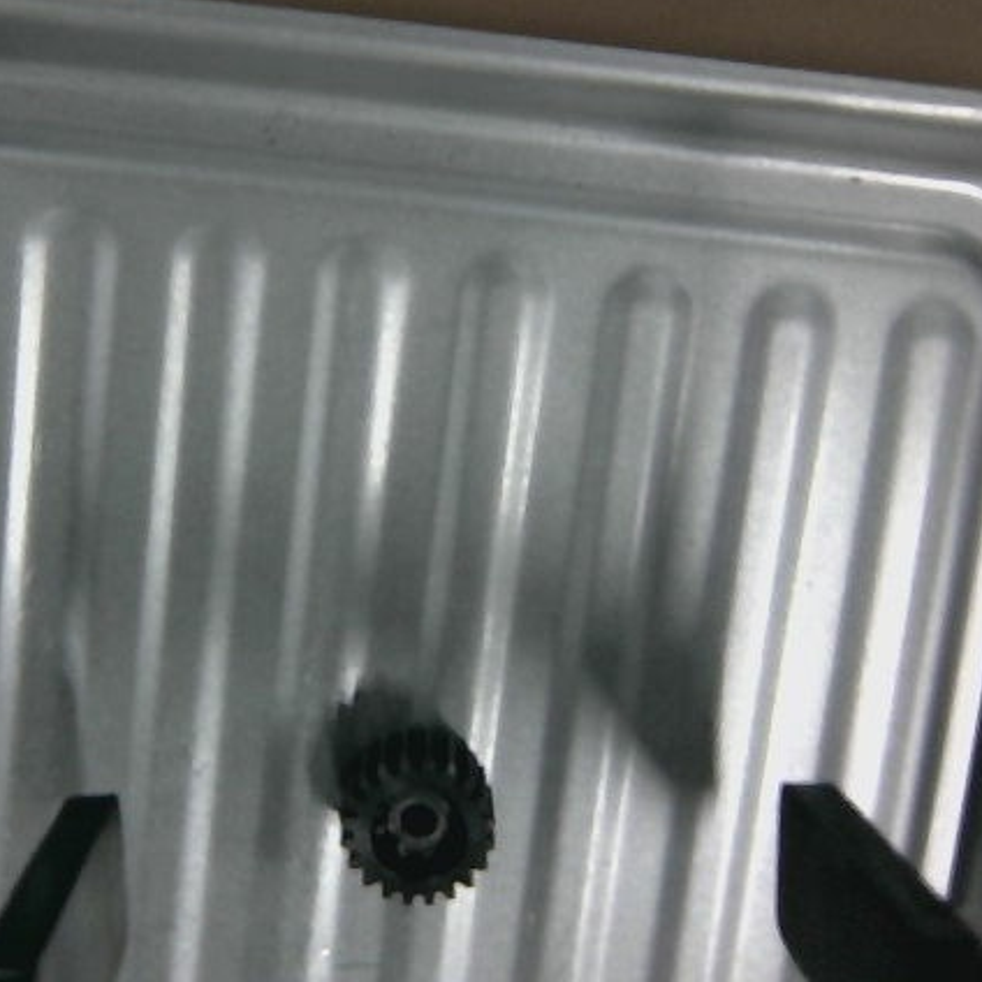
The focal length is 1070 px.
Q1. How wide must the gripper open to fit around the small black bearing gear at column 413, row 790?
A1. Roughly 2.1 cm.

